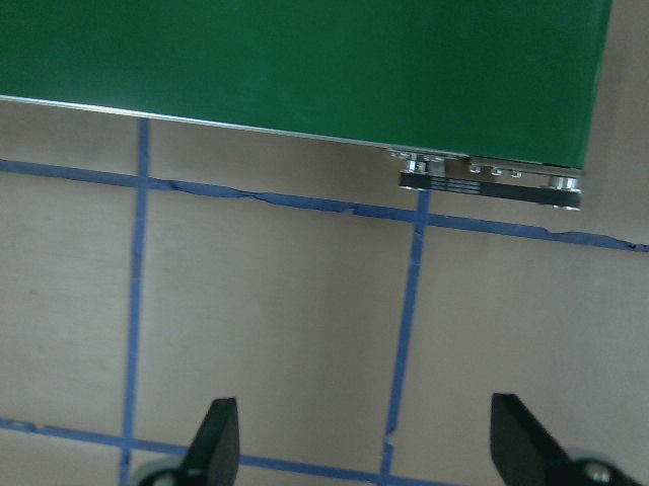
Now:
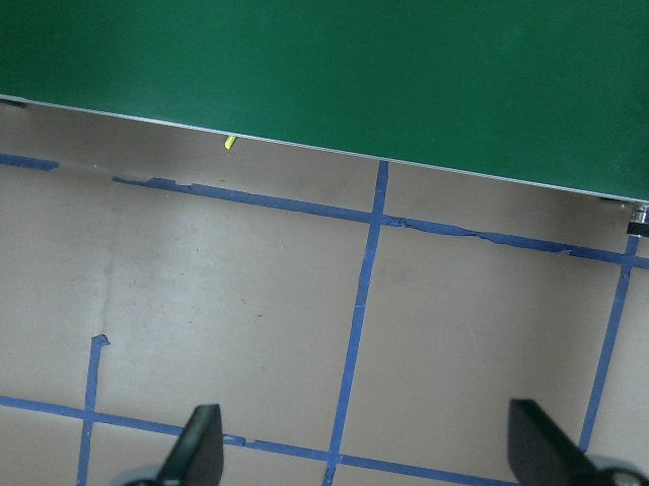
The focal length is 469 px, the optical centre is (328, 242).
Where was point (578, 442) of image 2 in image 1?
[384, 417]
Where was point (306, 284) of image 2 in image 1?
[77, 257]
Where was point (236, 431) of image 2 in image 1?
[25, 417]
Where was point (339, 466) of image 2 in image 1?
[135, 452]
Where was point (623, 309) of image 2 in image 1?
[420, 271]
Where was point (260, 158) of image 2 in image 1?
[12, 122]
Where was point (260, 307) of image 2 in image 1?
[31, 284]
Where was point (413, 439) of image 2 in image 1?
hidden
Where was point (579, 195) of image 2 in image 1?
[360, 147]
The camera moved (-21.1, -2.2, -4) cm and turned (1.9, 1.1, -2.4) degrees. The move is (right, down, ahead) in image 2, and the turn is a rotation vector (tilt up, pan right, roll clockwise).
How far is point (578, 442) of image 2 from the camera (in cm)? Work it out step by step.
Same point in image 1: (384, 417)
Lens distortion: small
Corrected for the turn = (384, 417) rotated by (-1.9, -1.1, 2.4) degrees = (368, 437)
Disparity in x = 368 - 578 = -210 px
Pixels from centre = 368 - 328 = 40 px
Depth = (focal length * move right - pixels from centre * move ahead) / disparity = (469 * (-21.1) - 40 * (-4)) / (-210) = (-9895.9 - (-160)) / (-210) = -9735.9 / (-210) = 46.4 cm
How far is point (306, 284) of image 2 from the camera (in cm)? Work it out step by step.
Same point in image 1: (77, 257)
Lens distortion: small
Corrected for the turn = (77, 257) rotated by (-1.9, -1.1, 2.4) degrees = (64, 262)
Disparity in x = 64 - 306 = -242 px
Pixels from centre = 64 - 328 = -264 px
Depth = (focal length * move right - pixels from centre * move ahead) / disparity = (469 * (-21.1) - (-264) * (-4)) / (-242) = (-9895.9 - 1056) / (-242) = -10951.9 / (-242) = 45.3 cm
